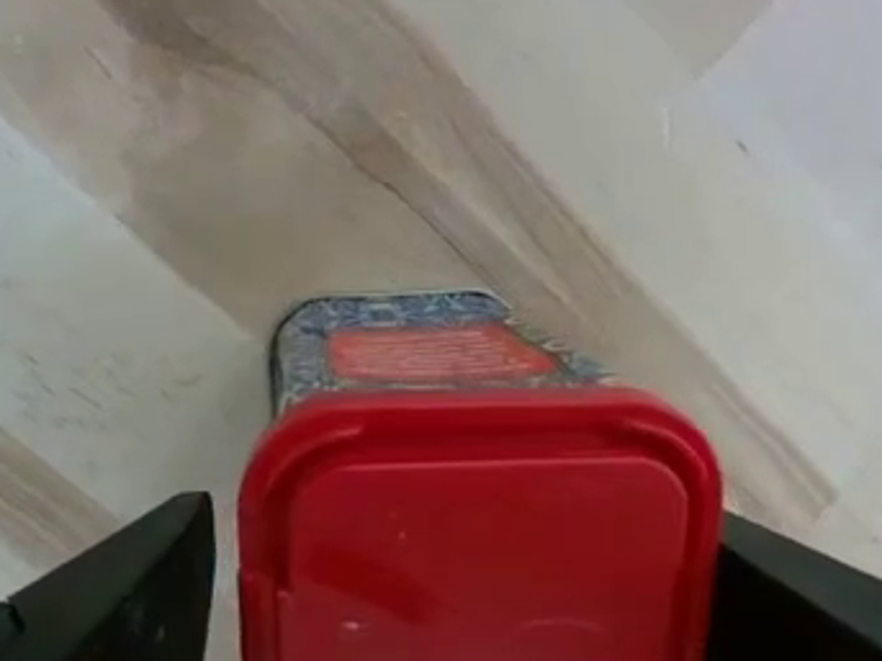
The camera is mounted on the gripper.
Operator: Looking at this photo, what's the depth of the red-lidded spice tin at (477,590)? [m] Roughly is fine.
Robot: 0.08 m
